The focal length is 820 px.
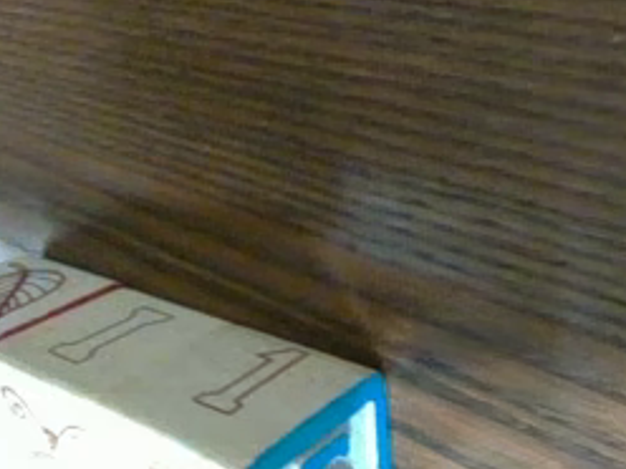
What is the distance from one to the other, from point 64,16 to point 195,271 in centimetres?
5.0

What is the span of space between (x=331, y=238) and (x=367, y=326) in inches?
0.56

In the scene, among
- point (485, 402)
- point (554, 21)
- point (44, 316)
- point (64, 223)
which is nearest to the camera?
point (554, 21)

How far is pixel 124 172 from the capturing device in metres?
0.149

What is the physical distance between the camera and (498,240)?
0.102m

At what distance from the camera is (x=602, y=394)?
9.8 centimetres

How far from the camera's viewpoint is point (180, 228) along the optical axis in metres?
0.143

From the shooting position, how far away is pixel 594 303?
0.096m

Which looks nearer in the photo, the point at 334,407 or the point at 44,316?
the point at 334,407

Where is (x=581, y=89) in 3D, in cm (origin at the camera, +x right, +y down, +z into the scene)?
(3.0, -1.6, 8.9)

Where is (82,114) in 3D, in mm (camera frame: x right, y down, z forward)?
(-41, -21, 152)

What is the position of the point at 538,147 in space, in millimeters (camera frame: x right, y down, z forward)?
(26, -10, 95)

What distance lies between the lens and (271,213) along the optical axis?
0.418ft

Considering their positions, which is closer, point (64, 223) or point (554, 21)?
point (554, 21)

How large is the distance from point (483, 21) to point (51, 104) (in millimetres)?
93

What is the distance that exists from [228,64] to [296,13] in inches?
0.63

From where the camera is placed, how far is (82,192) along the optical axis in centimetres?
16.0

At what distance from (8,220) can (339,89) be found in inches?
3.99

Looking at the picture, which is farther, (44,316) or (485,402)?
(44,316)

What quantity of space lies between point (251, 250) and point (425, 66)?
1.81 inches

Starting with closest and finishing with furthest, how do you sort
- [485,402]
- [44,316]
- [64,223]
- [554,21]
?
[554,21] → [485,402] → [44,316] → [64,223]

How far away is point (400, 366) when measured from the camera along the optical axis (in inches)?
4.70

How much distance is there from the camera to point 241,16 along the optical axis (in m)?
0.119
